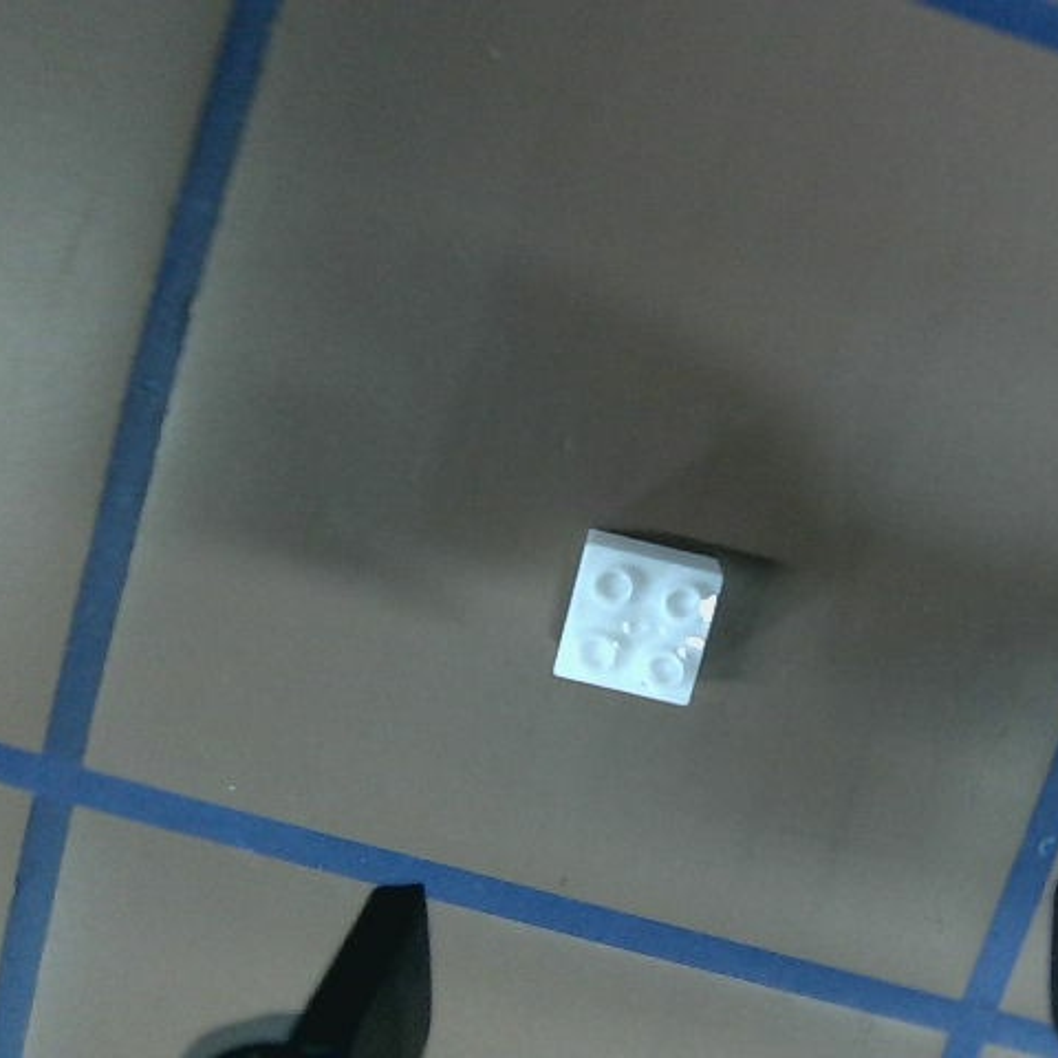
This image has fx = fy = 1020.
The white block width in cm? Reply in plain English. Answer: It measures about 3.1 cm.
